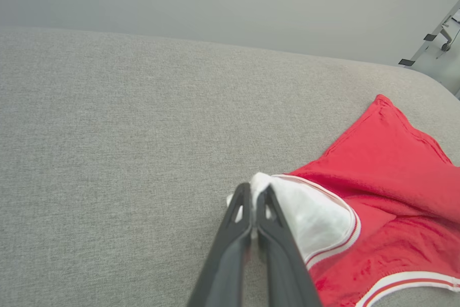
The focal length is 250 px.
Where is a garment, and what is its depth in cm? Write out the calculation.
Pixel: (403, 220)
Endpoints: (346, 130), (449, 289)
Size in the image = √((449 - 346)² + (289 - 130)²) = 189 px
Actual size ≈ 21.4 cm
Depth = focal length · actual size / size in the image = 250 · 21.4 / 189 = 28.3 cm
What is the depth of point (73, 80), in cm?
27.0
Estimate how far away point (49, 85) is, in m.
0.259
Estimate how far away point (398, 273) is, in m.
0.243
